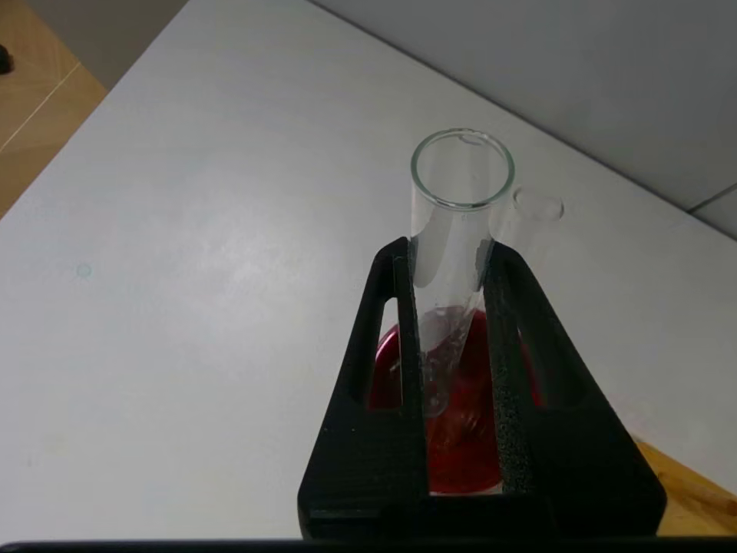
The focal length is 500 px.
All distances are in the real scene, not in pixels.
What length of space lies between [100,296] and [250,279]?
9.4cm

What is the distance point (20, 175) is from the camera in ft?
4.034

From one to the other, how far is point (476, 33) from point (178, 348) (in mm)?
272

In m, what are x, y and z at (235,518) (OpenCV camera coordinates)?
(-0.077, 0.140, 0.294)

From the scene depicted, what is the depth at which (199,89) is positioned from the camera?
14.08 inches

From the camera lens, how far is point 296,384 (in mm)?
310

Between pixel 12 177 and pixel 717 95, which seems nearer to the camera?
pixel 717 95

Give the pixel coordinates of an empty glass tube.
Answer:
[457,231]

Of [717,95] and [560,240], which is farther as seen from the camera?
[560,240]

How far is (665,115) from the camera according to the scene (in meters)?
0.274

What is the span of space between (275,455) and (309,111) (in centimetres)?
22.9

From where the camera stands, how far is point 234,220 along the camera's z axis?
335 mm

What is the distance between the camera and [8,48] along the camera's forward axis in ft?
4.297

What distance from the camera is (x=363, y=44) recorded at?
36.6 centimetres

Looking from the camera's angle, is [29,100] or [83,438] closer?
[83,438]

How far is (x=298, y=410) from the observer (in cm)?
30.7

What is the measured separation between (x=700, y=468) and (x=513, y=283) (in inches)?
10.94

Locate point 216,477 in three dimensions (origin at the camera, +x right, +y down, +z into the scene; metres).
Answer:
(-0.089, 0.118, 0.299)
